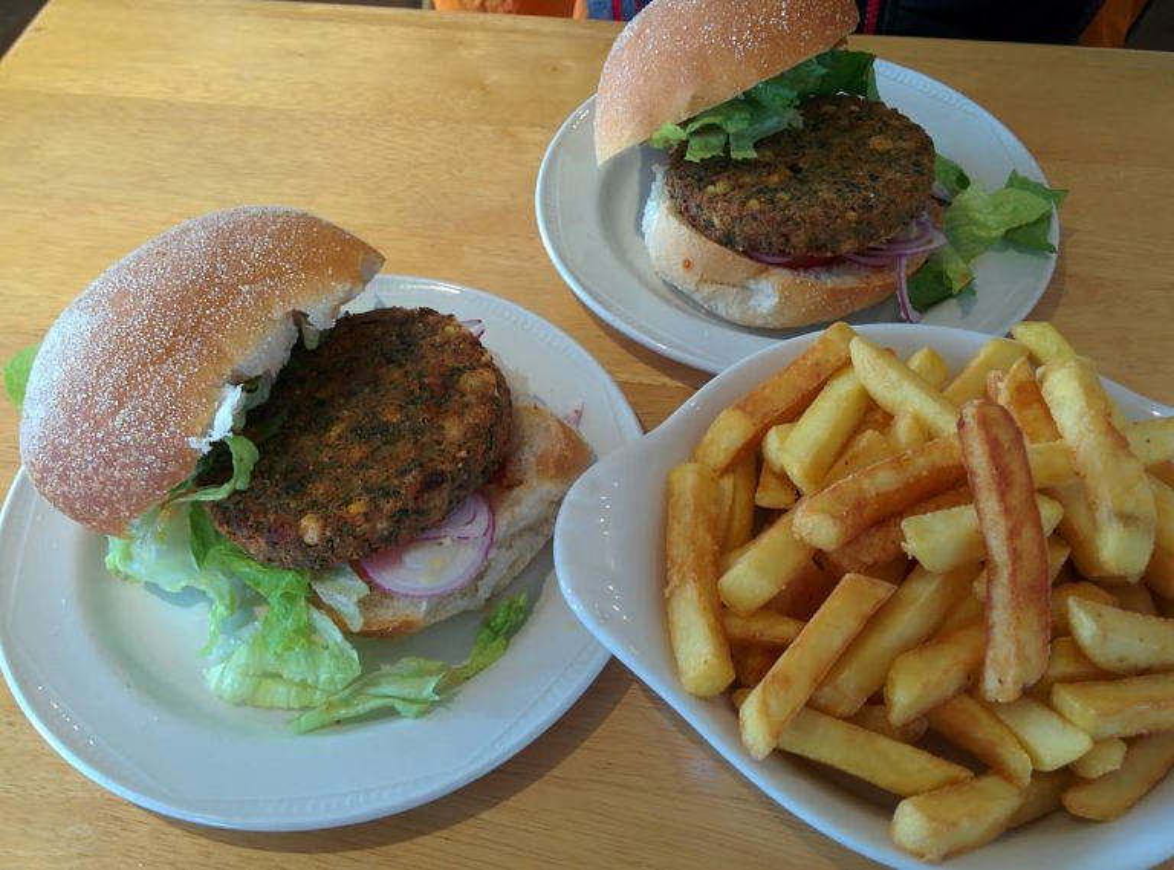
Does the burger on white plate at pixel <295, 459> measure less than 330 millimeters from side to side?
Yes
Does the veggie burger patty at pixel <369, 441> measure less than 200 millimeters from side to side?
Yes
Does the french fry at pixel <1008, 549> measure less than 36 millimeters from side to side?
Yes
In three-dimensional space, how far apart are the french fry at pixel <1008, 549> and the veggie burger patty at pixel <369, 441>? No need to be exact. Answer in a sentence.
The french fry at pixel <1008, 549> and the veggie burger patty at pixel <369, 441> sit about 209 millimeters from each other.
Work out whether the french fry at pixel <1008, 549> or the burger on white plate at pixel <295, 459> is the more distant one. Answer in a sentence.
Of the two, the french fry at pixel <1008, 549> and the burger on white plate at pixel <295, 459>, the farther is the burger on white plate.
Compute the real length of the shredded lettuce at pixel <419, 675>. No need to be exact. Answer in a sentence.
The estimated length of the shredded lettuce at pixel <419, 675> is 81 millimeters.
